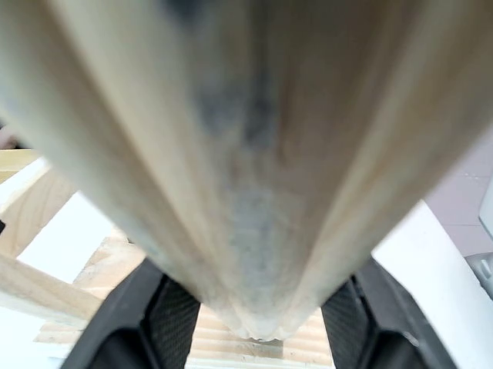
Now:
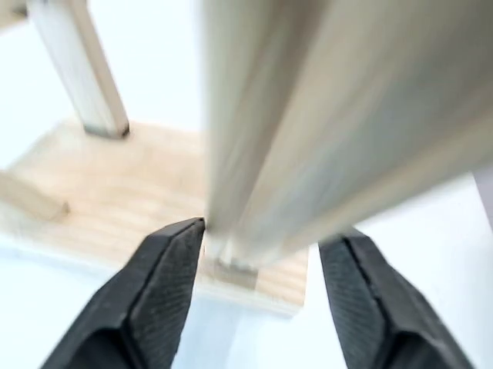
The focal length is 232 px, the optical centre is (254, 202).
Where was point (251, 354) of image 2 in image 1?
out of view
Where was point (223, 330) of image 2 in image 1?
out of view
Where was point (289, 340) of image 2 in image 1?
out of view
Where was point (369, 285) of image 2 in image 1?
on the gripper
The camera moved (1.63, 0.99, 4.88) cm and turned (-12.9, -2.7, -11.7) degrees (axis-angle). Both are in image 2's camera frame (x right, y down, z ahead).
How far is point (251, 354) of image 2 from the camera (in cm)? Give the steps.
Same point in image 1: out of view, so can't triangulate
Depth ≈ 14.7 cm
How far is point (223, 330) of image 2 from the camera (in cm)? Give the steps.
Same point in image 1: out of view, so can't triangulate
Depth ≈ 15.2 cm
